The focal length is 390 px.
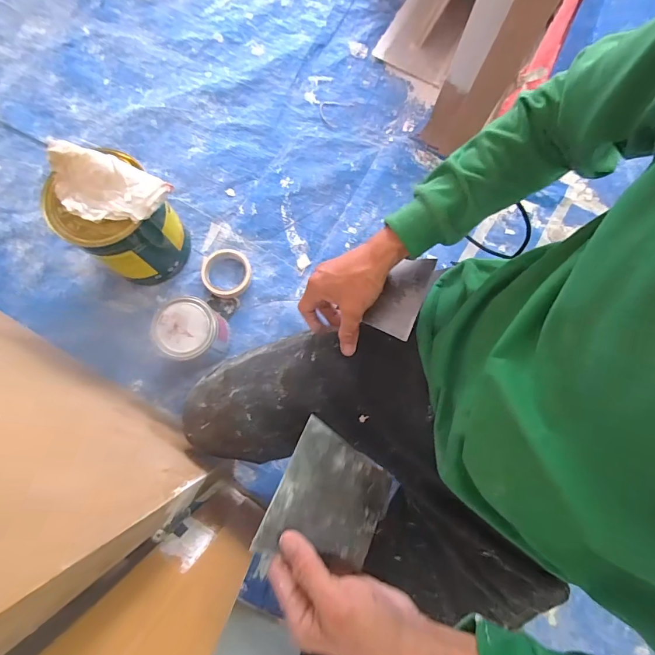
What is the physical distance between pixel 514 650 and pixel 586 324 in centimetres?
24.8

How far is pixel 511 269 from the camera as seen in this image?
41.9cm

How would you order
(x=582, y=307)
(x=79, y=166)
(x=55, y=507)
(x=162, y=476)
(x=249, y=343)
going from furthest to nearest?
(x=249, y=343) → (x=79, y=166) → (x=162, y=476) → (x=55, y=507) → (x=582, y=307)

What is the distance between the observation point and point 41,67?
86.4 centimetres

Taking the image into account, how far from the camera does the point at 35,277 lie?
0.771 meters

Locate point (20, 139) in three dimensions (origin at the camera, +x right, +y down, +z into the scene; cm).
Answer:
(-64.8, -39.5, 82.7)

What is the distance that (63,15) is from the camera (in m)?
0.886

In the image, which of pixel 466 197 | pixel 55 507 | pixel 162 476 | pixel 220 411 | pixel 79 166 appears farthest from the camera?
pixel 79 166

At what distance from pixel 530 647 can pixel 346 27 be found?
1104 millimetres

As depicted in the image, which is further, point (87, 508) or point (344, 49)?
point (344, 49)

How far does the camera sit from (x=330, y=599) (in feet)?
0.898

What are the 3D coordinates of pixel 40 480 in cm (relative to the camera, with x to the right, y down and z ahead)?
(-22.8, 12.2, 31.2)

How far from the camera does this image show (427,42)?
0.841 meters

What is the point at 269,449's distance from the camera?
1.755 feet

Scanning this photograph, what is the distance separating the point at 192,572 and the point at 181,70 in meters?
0.957

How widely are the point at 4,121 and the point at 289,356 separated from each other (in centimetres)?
86.2

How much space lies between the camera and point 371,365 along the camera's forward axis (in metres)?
0.468

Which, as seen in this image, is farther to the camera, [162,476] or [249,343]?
[249,343]

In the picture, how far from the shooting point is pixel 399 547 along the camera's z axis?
49.2cm

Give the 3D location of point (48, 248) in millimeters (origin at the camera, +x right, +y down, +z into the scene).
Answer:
(-559, -157, 787)

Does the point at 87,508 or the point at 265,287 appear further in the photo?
the point at 265,287

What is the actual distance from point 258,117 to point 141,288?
44.2 centimetres

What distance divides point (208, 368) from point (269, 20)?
2.608 ft
